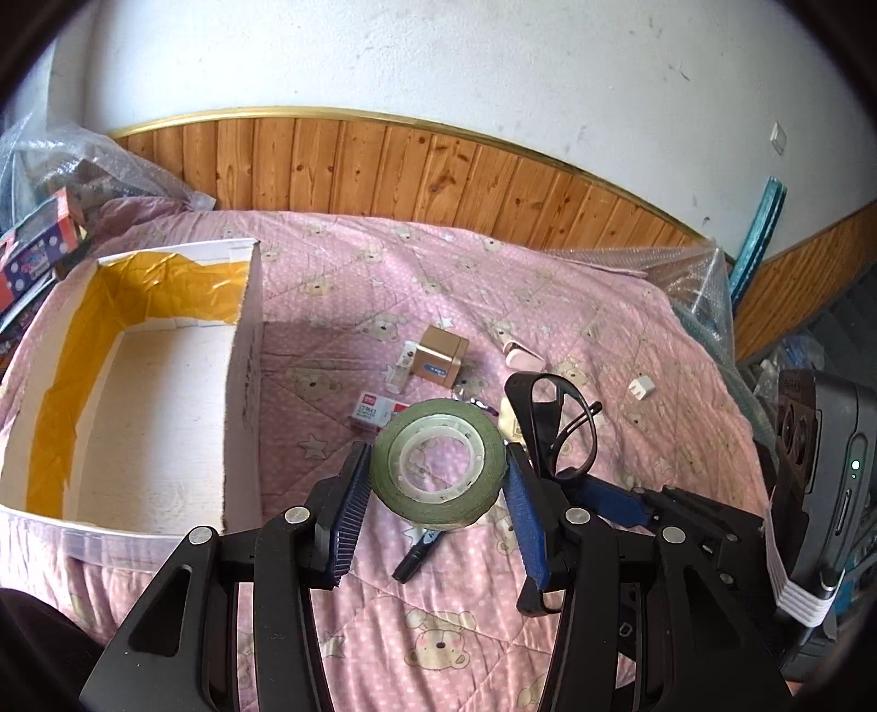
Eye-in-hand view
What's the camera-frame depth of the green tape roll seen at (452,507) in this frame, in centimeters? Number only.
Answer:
10.2
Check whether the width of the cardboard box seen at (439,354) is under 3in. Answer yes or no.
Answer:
yes
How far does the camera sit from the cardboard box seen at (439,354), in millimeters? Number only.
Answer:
366
